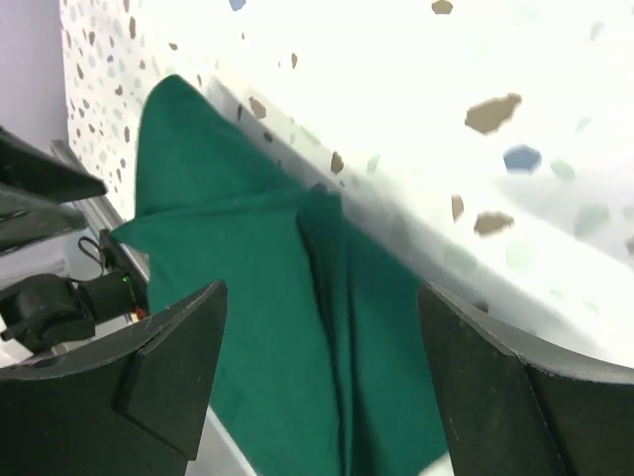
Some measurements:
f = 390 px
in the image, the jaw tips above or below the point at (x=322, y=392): above
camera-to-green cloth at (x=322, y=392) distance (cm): 21.5
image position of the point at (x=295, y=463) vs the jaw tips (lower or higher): lower
